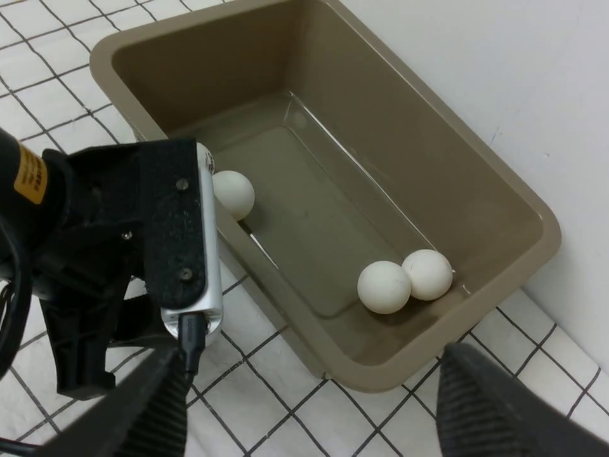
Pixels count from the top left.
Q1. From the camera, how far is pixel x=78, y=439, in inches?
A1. 3.2in or so.

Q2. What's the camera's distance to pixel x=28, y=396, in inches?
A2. Looks like 13.6in.

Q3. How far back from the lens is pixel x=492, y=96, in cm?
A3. The camera is 44.5cm from pixel x=492, y=96.

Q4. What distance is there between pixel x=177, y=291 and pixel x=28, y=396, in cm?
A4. They're about 18.1cm apart.

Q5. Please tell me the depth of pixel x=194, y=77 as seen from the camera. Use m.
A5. Its depth is about 0.466m.

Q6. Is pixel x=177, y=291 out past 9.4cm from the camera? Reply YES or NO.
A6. YES.

